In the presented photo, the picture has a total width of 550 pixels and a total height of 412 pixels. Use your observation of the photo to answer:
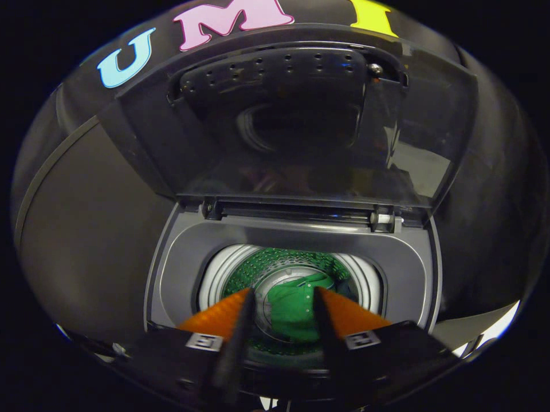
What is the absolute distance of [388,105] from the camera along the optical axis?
0.105m

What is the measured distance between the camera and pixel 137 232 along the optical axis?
0.737 ft

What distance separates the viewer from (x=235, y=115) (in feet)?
0.461

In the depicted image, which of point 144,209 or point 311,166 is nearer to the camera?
point 311,166

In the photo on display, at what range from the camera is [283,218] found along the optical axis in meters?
0.236

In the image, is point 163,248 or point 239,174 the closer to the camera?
point 239,174

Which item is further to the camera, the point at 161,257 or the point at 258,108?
the point at 161,257

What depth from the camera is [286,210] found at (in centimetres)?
23.7

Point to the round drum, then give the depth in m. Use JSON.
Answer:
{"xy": [227, 268], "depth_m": 0.275}

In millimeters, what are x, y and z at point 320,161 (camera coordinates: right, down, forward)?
(42, -49, 168)

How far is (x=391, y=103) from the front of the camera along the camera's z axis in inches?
4.04

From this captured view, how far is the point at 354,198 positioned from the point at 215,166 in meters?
0.159

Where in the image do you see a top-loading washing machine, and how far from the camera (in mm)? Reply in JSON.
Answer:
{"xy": [184, 257], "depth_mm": 244}

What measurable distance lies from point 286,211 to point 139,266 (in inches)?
9.52

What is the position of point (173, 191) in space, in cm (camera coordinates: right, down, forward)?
(-15.0, -2.5, 25.0)

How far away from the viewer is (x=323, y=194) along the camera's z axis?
0.204 meters

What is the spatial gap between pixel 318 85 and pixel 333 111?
0.088 feet

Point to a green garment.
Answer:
[292,309]

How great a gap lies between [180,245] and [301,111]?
0.794 feet

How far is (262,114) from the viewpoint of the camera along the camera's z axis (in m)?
0.137
